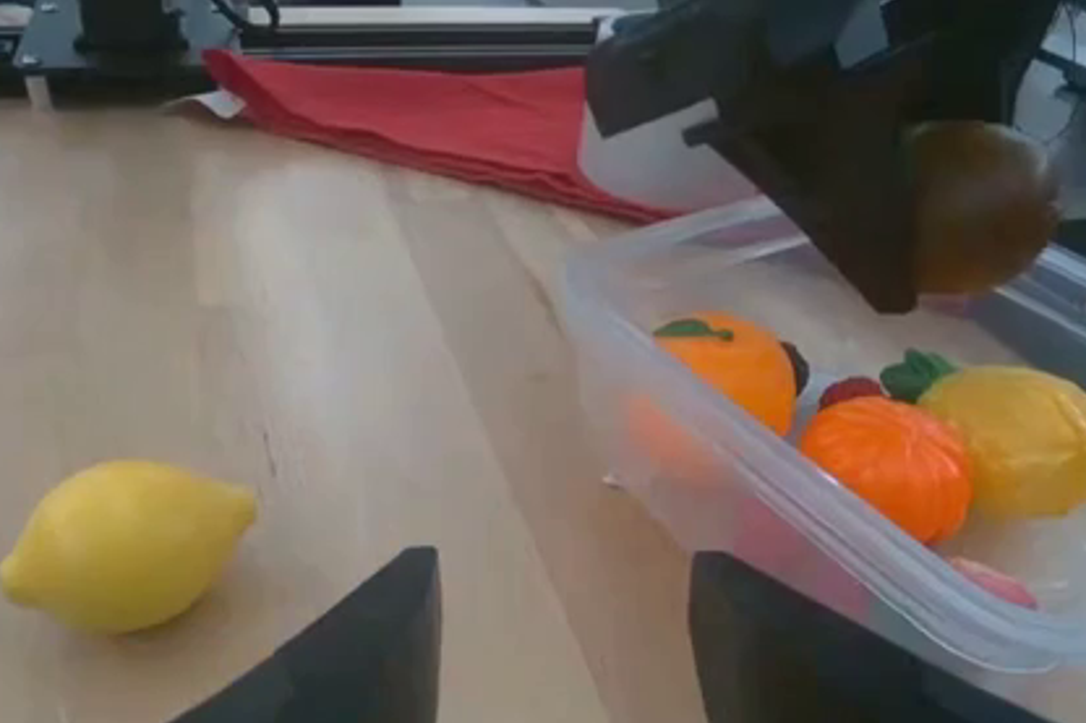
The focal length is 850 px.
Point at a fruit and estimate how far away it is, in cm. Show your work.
Position in the image: (975, 210)
Endpoints: (978, 120), (989, 290)
Size in pixels = sqrt((989 - 978)^2 + (290 - 120)^2) = 170 px
Real size ≈ 4.8 cm
Depth = focal length * real size / size in pixels = 850 * 4.8 / 170 = 24.0 cm
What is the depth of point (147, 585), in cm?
21.0
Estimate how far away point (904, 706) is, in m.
0.066
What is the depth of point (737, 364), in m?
0.257
